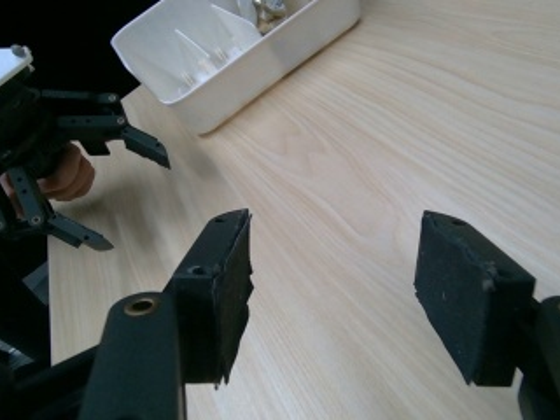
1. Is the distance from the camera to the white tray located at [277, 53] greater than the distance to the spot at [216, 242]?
Yes.
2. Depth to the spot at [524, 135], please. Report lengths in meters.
0.222 m.
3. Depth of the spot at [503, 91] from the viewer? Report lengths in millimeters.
250 mm.
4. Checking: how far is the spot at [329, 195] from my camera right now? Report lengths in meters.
0.264 m.
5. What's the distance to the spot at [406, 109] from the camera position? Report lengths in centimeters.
28.1 cm.
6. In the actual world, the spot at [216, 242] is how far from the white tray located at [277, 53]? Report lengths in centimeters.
31.6 cm.
